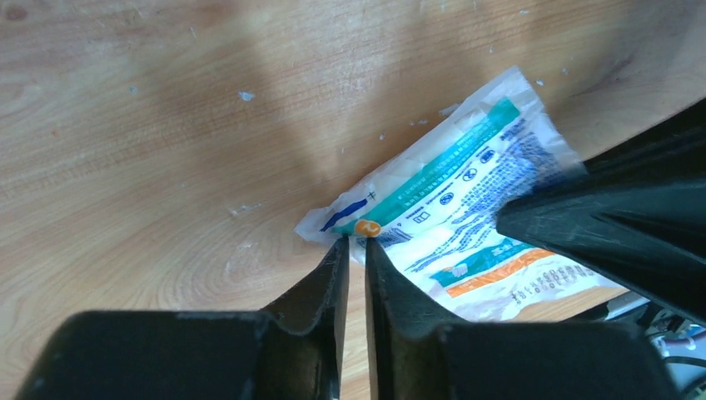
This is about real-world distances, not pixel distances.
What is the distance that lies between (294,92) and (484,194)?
76 mm

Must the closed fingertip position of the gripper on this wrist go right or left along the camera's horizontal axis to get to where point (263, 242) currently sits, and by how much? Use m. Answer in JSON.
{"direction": "left", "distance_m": 0.035}

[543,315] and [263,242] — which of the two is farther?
[543,315]

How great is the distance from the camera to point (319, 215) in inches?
5.47

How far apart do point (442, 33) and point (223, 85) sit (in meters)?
0.068

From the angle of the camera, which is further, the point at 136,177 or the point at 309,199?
the point at 309,199

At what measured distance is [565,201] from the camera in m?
0.125

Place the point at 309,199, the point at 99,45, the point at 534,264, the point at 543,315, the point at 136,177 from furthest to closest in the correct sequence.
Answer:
the point at 543,315
the point at 534,264
the point at 309,199
the point at 136,177
the point at 99,45

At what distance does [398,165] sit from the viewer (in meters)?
0.125

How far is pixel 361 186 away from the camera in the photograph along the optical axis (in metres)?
0.132

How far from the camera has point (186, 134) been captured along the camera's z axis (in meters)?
0.105

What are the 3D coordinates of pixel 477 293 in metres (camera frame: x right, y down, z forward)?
(0.061, 0.047, 0.186)

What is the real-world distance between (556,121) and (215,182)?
13.6cm

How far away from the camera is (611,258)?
13.3 centimetres

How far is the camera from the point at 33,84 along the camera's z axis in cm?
8.6

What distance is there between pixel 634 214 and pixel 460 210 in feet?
0.182

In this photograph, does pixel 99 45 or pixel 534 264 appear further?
pixel 534 264

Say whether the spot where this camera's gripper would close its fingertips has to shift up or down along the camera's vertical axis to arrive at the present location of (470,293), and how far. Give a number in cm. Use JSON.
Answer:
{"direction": "down", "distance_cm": 2.9}

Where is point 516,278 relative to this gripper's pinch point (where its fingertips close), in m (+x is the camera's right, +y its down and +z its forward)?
(0.082, 0.021, 0.035)

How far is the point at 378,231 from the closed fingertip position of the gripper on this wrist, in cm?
1.7

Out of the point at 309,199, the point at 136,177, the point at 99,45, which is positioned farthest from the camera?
the point at 309,199

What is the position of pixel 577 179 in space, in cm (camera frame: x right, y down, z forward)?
(7.8, -0.9, 12.8)

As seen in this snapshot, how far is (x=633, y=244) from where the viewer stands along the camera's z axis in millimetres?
123

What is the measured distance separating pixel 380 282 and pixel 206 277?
7.9 cm

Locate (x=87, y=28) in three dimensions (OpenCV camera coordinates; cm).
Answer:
(-6.4, -4.1, 8.3)

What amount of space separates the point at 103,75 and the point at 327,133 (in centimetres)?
6.2

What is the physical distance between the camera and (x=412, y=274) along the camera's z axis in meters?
0.162
